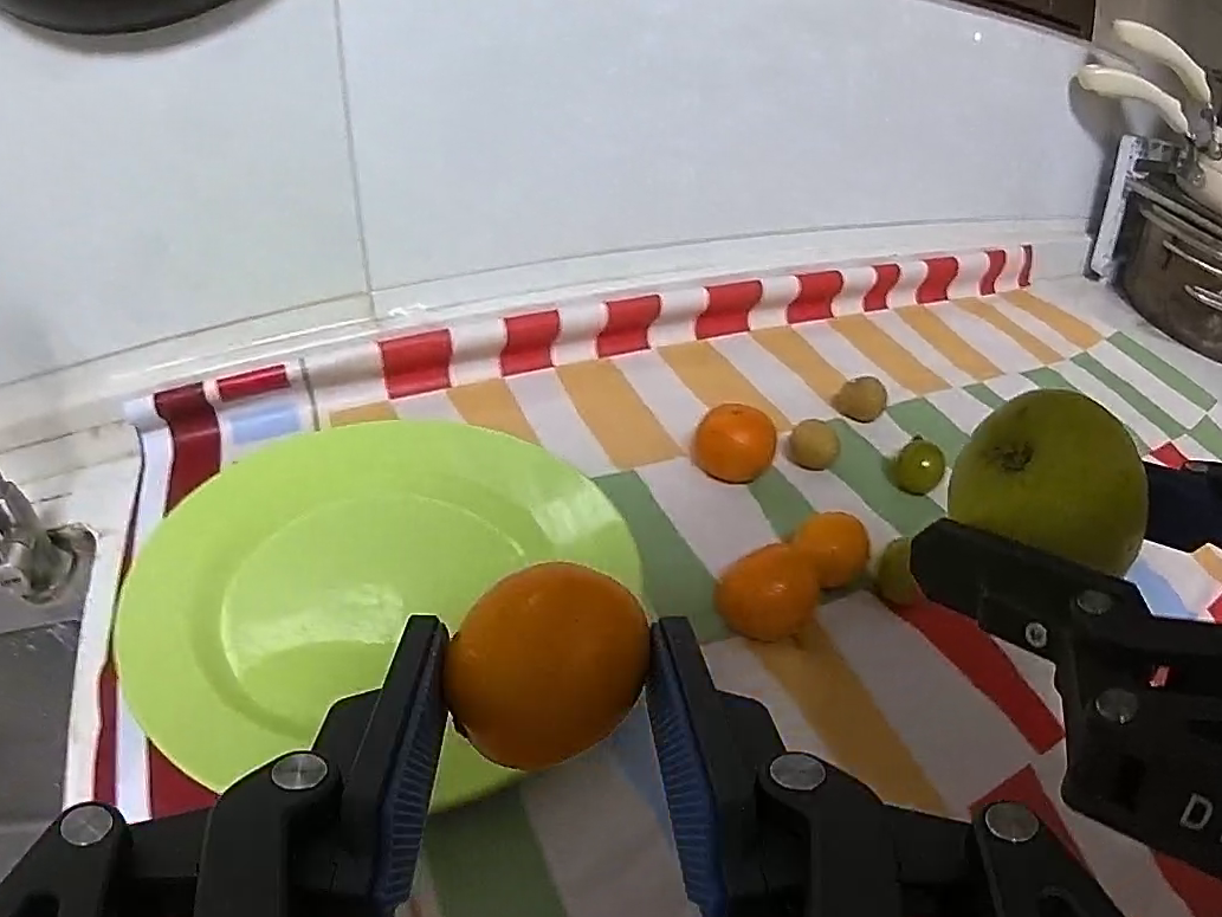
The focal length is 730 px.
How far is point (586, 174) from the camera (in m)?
0.410
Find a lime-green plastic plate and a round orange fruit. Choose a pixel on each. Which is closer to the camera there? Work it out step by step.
Lime-green plastic plate: pixel (272, 583), depth ≈ 29.8 cm
Round orange fruit: pixel (550, 666), depth ≈ 10.1 cm
Compare the depths: 10.1 < 29.8
Closer to the camera: round orange fruit
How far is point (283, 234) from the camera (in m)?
0.371
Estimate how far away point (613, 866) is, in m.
0.205
